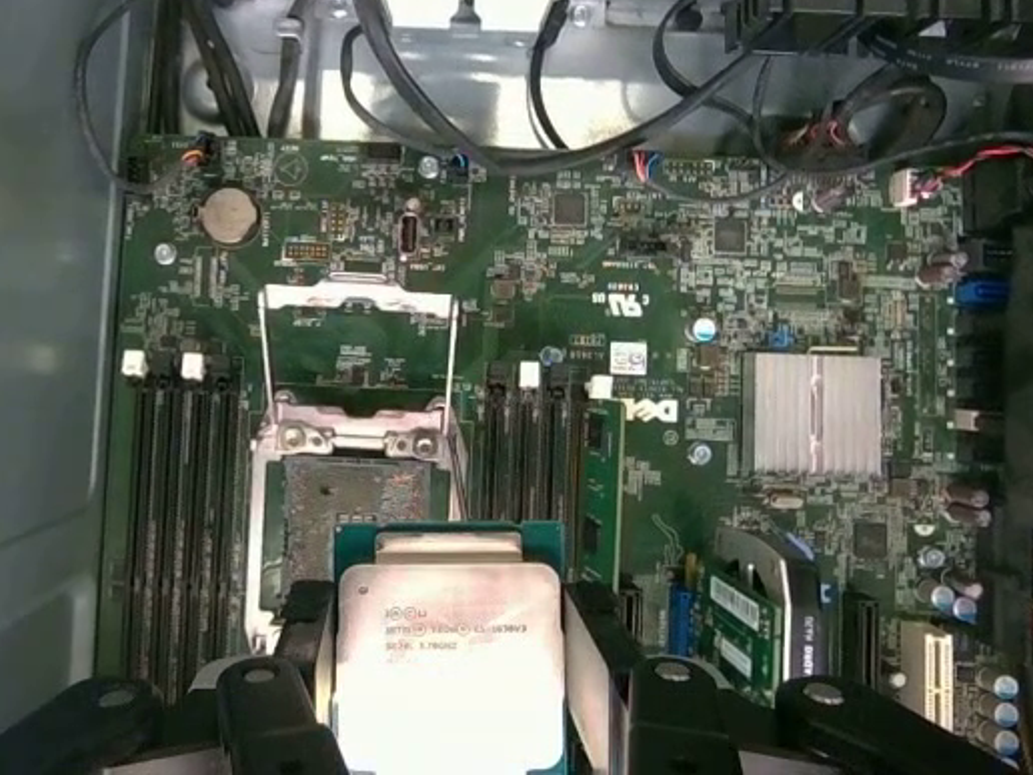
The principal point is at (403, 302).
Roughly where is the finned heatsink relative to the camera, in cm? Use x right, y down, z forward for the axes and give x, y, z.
14.1, 3.7, 27.2
